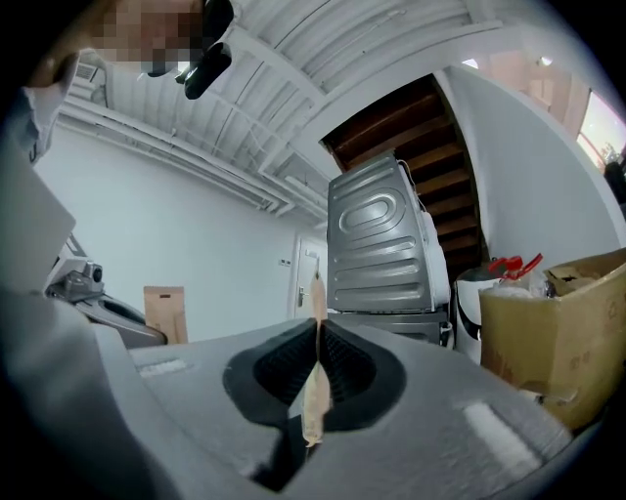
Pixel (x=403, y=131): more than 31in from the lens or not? yes
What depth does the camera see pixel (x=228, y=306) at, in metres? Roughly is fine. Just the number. 1.61
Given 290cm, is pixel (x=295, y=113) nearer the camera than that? yes
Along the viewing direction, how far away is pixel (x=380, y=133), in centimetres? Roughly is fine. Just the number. 121
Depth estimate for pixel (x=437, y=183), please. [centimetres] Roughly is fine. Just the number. 123
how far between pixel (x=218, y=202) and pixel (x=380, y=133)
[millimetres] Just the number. 2161
